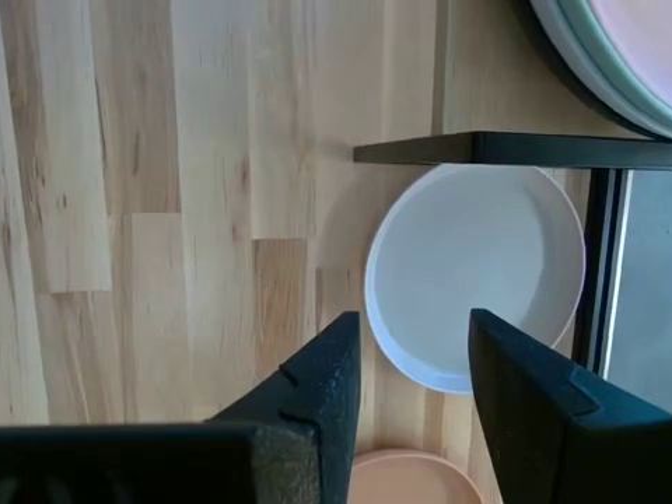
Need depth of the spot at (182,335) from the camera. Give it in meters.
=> 0.321 meters
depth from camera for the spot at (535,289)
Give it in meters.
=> 0.371 meters
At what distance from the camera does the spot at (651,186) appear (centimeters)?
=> 141.6 centimeters
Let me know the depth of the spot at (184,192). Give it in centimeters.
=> 30.4 centimeters
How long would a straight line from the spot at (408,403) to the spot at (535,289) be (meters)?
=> 0.144 meters
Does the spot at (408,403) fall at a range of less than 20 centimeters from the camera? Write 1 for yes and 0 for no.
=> 0
